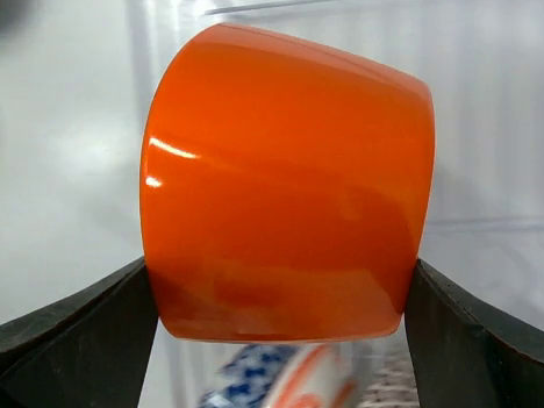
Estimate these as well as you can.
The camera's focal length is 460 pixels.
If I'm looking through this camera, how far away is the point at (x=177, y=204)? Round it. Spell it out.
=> Five inches
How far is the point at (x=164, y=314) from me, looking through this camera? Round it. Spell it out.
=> Five inches
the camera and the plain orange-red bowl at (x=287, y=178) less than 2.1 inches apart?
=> No
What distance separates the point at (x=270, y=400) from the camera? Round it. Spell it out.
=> Twelve inches
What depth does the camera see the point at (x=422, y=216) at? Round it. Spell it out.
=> Five inches
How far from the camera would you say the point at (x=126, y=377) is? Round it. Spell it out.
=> Five inches
